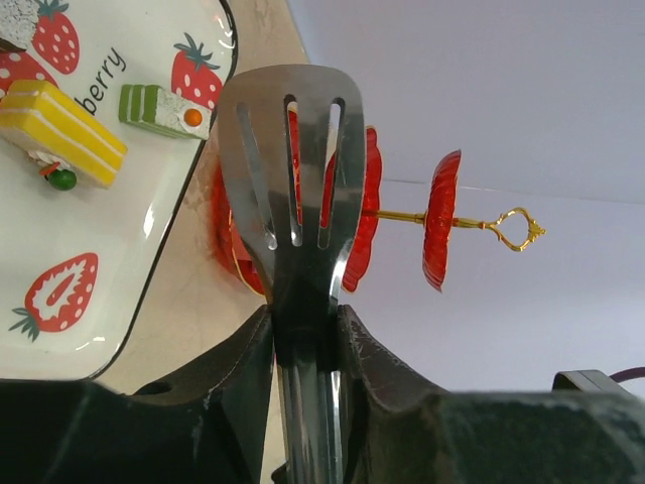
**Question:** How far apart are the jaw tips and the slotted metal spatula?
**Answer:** 28 mm

